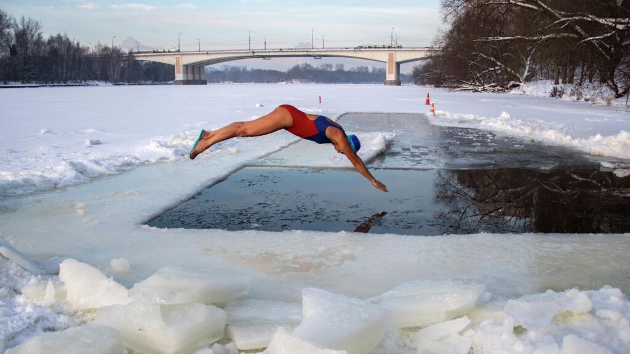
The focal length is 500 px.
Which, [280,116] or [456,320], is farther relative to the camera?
[280,116]

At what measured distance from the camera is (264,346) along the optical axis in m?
2.69

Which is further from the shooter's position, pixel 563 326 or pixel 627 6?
pixel 627 6

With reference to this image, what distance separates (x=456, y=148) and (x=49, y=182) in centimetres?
794

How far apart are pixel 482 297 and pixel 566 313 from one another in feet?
1.57

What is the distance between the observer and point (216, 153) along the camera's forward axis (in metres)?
9.76

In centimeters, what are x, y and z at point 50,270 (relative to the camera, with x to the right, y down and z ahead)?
(-199, 70, 375)

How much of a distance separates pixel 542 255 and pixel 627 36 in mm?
23632

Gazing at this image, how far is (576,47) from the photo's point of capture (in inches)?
850

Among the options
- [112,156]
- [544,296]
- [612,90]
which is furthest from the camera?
[612,90]

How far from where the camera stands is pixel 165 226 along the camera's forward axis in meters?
5.05

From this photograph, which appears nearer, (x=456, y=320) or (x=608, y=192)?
(x=456, y=320)

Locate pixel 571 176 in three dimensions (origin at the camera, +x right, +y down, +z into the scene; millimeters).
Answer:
(4000, -14, 7742)

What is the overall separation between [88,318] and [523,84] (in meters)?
48.0

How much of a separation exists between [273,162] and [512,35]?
26608mm

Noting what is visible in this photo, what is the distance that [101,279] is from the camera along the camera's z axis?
3.18m

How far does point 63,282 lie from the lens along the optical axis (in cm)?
336

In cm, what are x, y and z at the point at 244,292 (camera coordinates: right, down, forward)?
(-45, 74, 320)

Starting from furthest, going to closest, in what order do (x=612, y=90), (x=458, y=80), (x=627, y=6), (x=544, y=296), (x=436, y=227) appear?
(x=458, y=80) → (x=612, y=90) → (x=627, y=6) → (x=436, y=227) → (x=544, y=296)

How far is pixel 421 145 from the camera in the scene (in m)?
11.4

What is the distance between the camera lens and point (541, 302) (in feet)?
9.62

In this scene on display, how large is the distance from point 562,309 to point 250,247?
2.48 m

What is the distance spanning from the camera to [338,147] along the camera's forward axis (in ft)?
17.6
